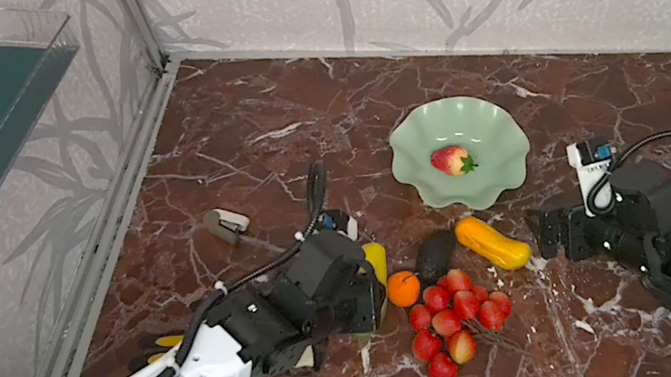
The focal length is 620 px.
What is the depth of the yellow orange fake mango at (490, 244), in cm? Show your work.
Edge pixels: (454, 227), (527, 260)
Actual size ≈ 11.9 cm
Size in the image = √((527 − 454)² + (260 − 227)²) = 80 px
Distance from the camera = focal length × actual size ÷ size in the image = 620 × 11.9 ÷ 80 = 92.2 cm
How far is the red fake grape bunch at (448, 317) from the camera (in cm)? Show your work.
Edge pixels: (421, 293), (475, 341)
Actual size ≈ 9.7 cm
Size in the image = √((475 − 421)² + (341 − 293)²) = 72 px
Distance from the camera = focal length × actual size ÷ size in the image = 620 × 9.7 ÷ 72 = 83.5 cm
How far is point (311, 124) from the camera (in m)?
1.13
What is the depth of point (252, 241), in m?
0.98
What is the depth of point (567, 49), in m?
1.27
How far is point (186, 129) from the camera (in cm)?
112.8
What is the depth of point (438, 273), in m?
0.91
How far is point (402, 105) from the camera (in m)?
1.16
